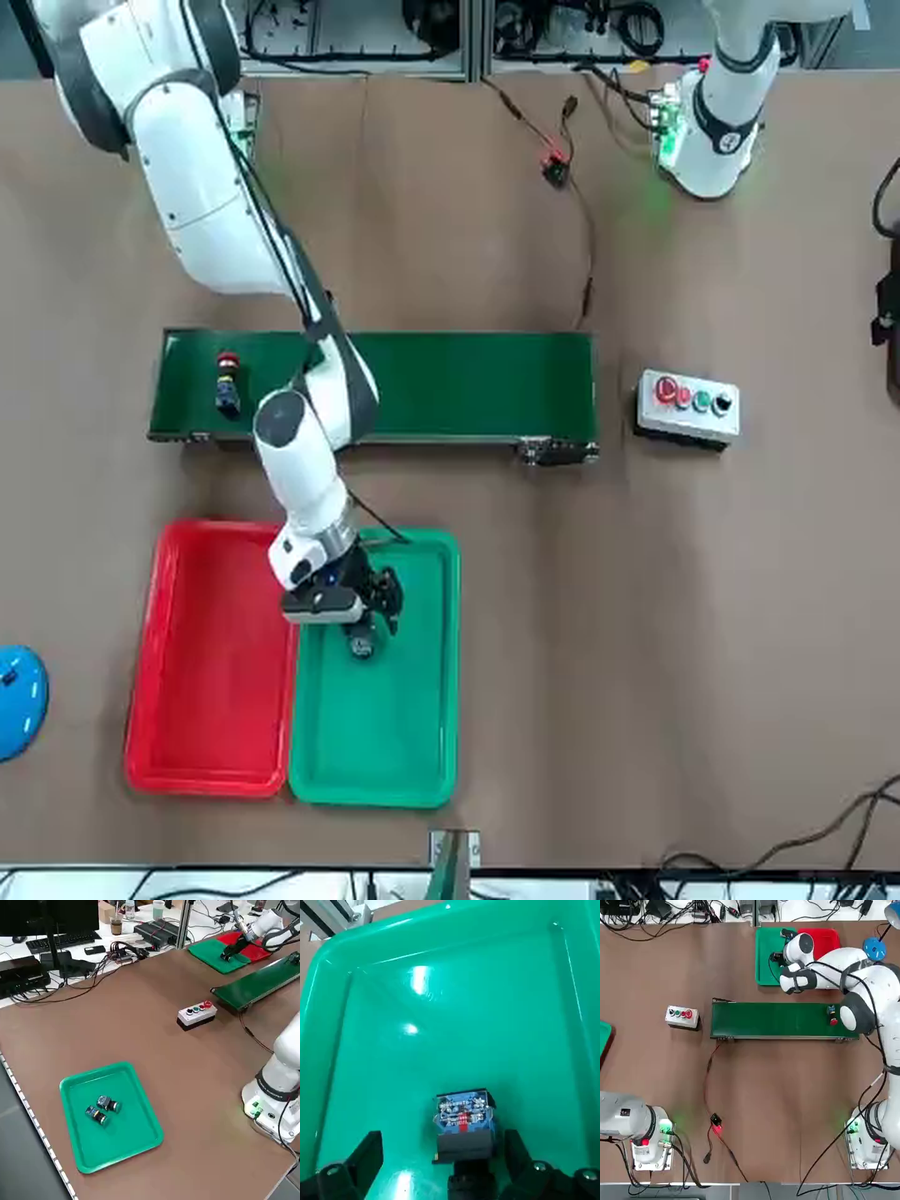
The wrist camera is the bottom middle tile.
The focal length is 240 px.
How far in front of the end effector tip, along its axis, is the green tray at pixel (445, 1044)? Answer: roughly 4.7 centimetres
